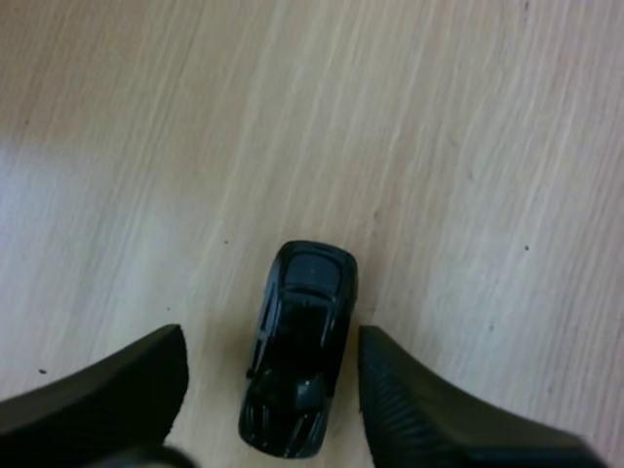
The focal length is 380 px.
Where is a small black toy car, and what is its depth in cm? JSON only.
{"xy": [300, 345], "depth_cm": 11.2}
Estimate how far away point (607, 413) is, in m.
0.127
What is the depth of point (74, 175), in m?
0.141
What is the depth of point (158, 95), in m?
0.141
